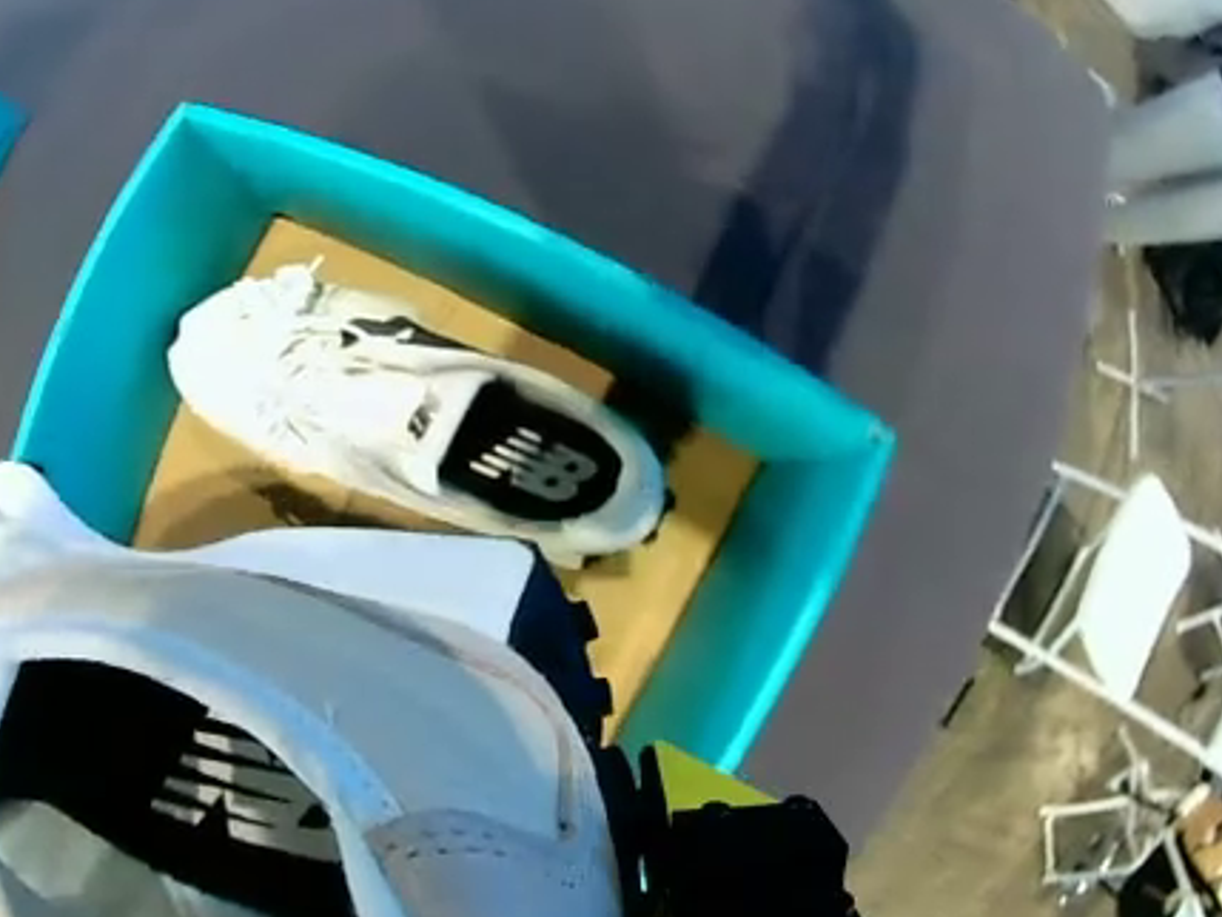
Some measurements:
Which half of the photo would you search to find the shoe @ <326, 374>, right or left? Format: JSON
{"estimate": "left"}
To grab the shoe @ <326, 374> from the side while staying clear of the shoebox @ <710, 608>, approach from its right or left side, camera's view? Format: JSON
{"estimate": "left"}
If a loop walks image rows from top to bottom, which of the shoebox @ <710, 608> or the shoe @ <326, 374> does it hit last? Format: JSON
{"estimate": "the shoebox"}
